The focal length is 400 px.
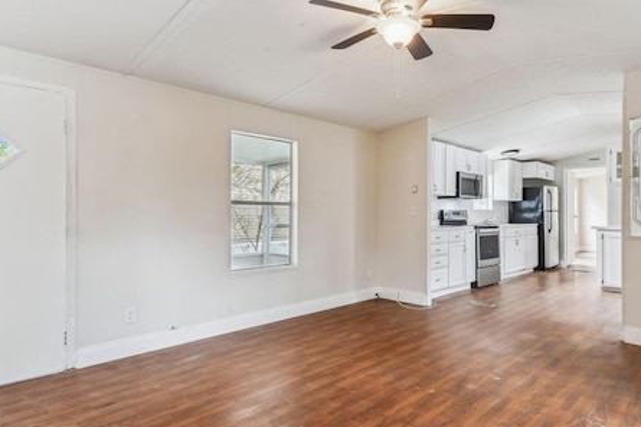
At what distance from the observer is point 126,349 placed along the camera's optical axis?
360cm

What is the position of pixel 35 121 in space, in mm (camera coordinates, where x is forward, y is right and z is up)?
(3275, -2075, 678)

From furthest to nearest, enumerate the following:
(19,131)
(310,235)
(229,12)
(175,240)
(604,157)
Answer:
(604,157), (310,235), (175,240), (19,131), (229,12)

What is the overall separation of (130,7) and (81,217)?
1676mm

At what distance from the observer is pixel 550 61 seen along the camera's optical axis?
327 cm

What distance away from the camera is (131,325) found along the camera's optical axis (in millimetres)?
3652

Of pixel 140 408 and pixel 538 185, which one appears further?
pixel 538 185

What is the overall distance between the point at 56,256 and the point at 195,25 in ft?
6.64

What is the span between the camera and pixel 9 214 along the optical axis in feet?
10.4

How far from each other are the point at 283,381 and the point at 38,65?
2.96 metres

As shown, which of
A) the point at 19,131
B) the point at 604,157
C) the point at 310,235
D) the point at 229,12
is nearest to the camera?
the point at 229,12

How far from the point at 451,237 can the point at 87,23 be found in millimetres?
4744

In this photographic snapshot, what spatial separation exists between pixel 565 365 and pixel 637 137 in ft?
7.16

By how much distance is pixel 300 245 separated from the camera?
484cm

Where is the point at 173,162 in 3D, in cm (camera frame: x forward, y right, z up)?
(388, -131, 47)

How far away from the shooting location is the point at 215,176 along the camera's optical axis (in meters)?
4.15

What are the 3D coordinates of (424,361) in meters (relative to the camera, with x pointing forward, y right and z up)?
(3.20, 0.87, -1.22)

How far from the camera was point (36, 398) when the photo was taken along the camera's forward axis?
9.49ft

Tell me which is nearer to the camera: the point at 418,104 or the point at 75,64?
the point at 75,64

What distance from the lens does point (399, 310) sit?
4.84 meters

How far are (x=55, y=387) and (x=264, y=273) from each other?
6.48 feet

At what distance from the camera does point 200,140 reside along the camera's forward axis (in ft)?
13.3

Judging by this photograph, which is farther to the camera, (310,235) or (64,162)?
(310,235)
